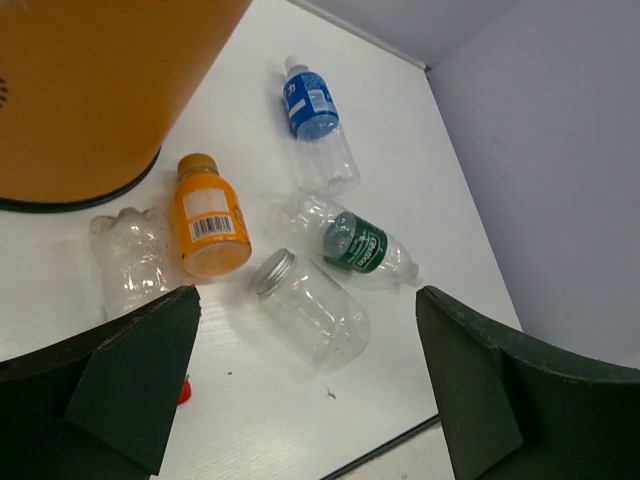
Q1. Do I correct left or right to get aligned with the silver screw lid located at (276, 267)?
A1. For the silver screw lid located at (276, 267), it's left.

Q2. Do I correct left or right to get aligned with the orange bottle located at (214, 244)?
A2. For the orange bottle located at (214, 244), it's left.

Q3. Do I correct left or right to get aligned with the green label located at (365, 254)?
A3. For the green label located at (365, 254), it's right.

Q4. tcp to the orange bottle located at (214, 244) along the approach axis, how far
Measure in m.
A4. Roughly 0.124 m ahead of the tips.

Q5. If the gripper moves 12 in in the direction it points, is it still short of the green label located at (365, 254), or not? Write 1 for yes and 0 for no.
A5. 0

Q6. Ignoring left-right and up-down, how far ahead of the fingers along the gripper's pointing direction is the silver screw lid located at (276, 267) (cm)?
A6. 13.7 cm more.

